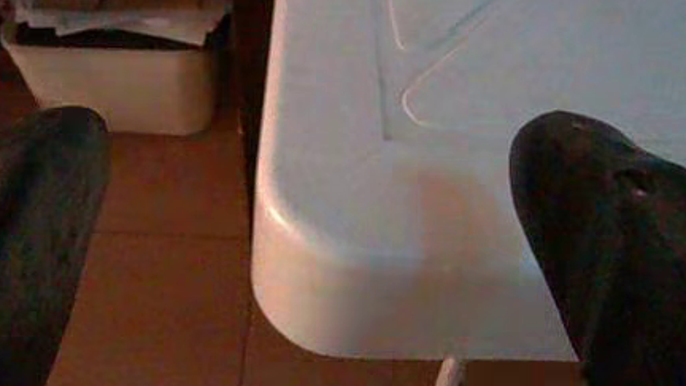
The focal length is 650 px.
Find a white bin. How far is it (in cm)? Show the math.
Pixel: (146, 91)
Edges: (19, 71), (214, 97)
Size in the image = √((214 − 19)² + (97 − 71)²) = 197 px
Real size ≈ 27.9 cm
Distance = focal length × real size / size in the image = 650 × 27.9 / 197 = 92.1 cm
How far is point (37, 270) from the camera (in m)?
0.073
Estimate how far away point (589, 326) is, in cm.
7.9
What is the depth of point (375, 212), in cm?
13.5
